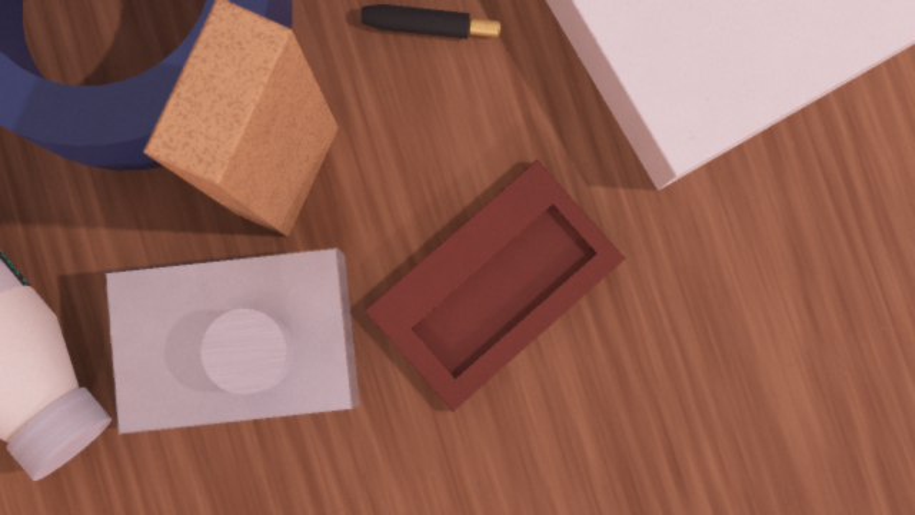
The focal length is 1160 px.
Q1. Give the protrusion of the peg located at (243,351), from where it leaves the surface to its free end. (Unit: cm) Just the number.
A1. 1.8

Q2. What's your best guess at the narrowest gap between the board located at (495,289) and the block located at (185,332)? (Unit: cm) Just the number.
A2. 0.5

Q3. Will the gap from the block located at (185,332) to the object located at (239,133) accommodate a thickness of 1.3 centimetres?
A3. No

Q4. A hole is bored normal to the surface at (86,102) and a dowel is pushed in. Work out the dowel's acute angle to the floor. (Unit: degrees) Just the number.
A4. 90

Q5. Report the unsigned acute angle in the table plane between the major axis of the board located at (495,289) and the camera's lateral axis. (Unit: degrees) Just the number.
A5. 41

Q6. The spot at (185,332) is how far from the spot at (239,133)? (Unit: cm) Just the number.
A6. 11.0

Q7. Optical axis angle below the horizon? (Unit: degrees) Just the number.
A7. 85

